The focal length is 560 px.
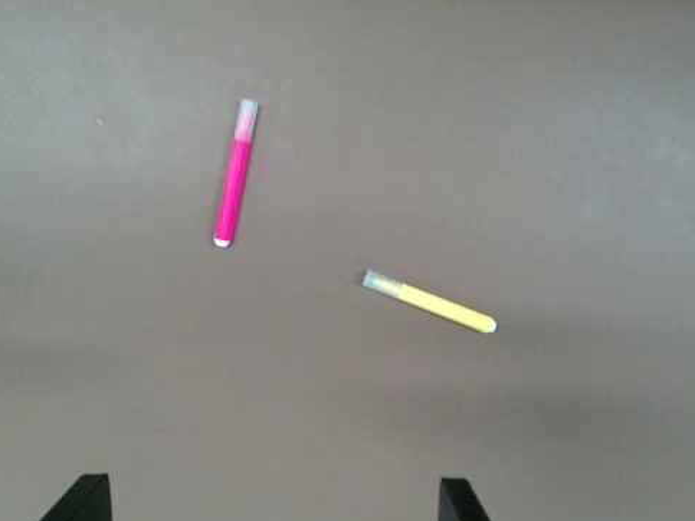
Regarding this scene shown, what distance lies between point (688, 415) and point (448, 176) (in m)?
0.34

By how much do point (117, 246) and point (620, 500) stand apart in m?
0.56

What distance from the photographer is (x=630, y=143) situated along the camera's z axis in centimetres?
52.8

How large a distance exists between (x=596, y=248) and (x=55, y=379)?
0.54 metres

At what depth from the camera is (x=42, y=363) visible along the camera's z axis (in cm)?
52.7

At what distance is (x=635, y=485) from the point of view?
56.6 centimetres

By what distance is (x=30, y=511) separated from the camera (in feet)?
1.78

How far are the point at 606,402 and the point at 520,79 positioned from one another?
321 mm

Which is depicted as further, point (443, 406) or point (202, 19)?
point (443, 406)

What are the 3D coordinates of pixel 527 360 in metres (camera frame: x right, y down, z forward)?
(0.174, 0.098, 0.547)

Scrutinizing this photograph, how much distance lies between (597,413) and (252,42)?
19.06 inches

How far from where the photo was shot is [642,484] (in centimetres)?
56.6

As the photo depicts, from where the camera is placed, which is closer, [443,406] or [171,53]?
[171,53]

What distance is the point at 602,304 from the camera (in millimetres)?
544

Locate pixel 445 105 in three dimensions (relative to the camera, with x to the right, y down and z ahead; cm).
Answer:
(8.8, -14.0, 51.7)

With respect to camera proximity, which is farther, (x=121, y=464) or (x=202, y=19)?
(x=121, y=464)

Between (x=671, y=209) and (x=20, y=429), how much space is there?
0.67 m

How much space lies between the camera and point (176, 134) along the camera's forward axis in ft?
1.67

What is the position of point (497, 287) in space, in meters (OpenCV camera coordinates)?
(0.142, 0.026, 0.538)

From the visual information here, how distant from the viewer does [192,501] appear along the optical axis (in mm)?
550

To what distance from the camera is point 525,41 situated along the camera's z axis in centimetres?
51.4
